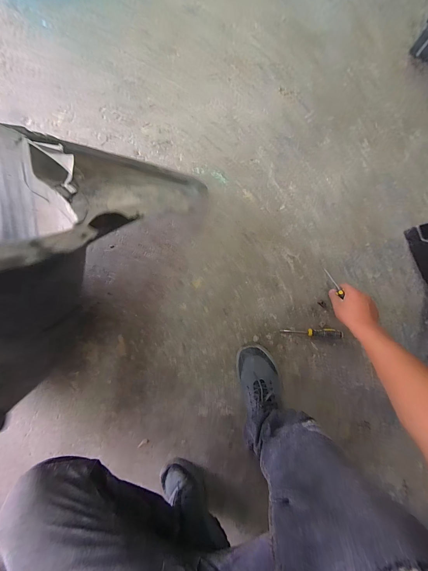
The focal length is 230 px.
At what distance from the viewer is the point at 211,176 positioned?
62.7cm

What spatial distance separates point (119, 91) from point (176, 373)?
0.815 metres

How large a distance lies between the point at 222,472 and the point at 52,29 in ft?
4.360

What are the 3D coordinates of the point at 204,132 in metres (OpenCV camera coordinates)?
(-0.026, -0.420, 0.622)

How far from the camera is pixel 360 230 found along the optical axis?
620 millimetres

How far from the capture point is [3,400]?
1.460 feet

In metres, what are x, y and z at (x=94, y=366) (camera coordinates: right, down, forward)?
(-0.356, 0.241, 0.674)

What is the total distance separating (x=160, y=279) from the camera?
0.661m

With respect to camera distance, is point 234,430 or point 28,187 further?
point 234,430

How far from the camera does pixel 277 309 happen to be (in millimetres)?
640

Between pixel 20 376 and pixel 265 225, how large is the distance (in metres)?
0.651

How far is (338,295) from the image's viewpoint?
21.55 inches

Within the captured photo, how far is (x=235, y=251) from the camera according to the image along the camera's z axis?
637 millimetres

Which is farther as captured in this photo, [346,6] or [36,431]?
[36,431]

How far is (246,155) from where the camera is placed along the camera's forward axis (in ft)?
2.023

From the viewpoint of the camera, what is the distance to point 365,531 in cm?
18.9

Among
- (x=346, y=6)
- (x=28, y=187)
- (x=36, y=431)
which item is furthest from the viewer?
(x=36, y=431)

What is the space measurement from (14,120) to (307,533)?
1102 millimetres

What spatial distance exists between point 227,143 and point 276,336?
551 mm

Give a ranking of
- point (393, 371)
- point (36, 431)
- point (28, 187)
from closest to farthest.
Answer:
point (393, 371) < point (28, 187) < point (36, 431)

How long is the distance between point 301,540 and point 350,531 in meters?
0.055

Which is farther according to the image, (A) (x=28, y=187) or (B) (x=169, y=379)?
(B) (x=169, y=379)

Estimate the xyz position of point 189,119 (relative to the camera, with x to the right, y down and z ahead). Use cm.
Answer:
(-6.7, -45.7, 62.4)
